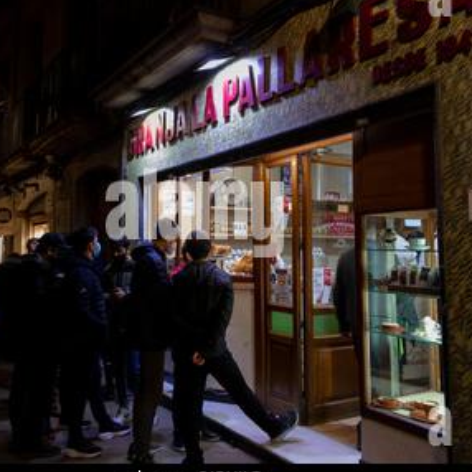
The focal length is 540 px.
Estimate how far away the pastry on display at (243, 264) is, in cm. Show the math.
Edge pixels: (230, 270), (253, 270)
Actual size ≈ 28.7 cm
Size in the image = 253 - 230 = 23 px
Distance from the camera = focal length · actual size / size in the image = 540 · 28.7 / 23 = 673.8 cm
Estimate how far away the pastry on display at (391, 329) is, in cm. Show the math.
Edge pixels: (381, 326), (405, 330)
Actual size ≈ 20.9 cm
Size in the image = √((405 - 381)² + (330 - 326)²) = 24 px
Distance from the camera = focal length · actual size / size in the image = 540 · 20.9 / 24 = 470.2 cm
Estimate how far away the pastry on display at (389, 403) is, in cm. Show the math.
Edge pixels: (373, 400), (402, 406)
Actual size ≈ 24.7 cm
Size in the image = √((402 - 373)² + (406 - 400)²) = 30 px
Distance from the camera = focal length · actual size / size in the image = 540 · 24.7 / 30 = 444.6 cm
